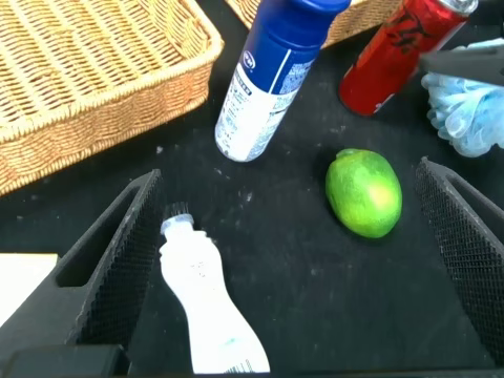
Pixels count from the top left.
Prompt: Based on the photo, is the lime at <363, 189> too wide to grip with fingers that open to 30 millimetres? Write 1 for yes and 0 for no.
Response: 1

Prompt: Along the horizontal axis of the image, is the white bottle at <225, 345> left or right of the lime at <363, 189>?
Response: left

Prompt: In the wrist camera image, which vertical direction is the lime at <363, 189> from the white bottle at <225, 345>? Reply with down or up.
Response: up

